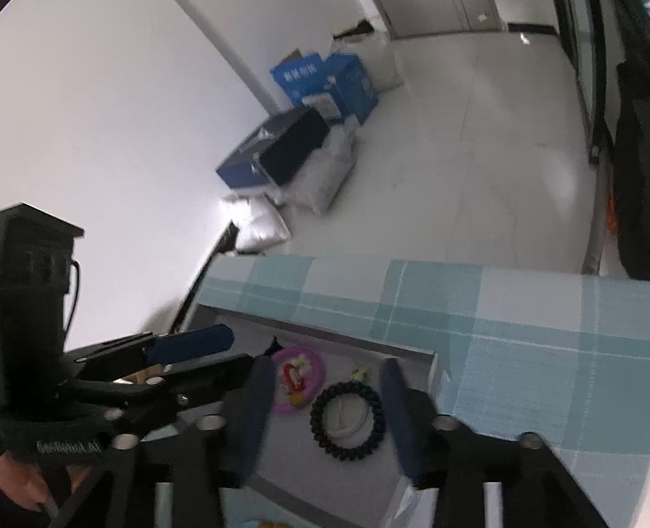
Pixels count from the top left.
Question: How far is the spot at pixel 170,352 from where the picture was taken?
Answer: 0.167 m

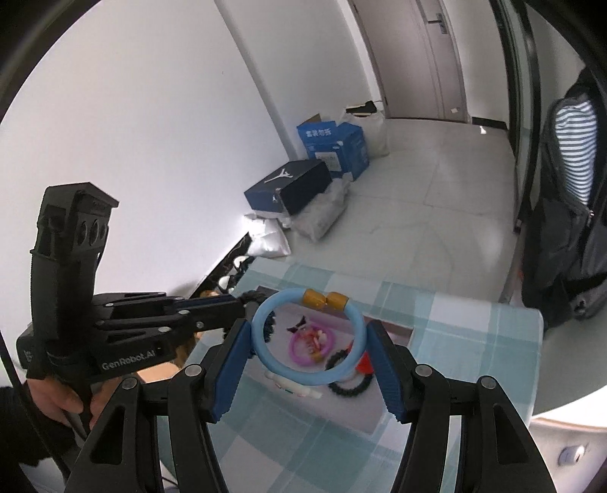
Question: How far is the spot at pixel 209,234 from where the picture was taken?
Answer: 0.989 m

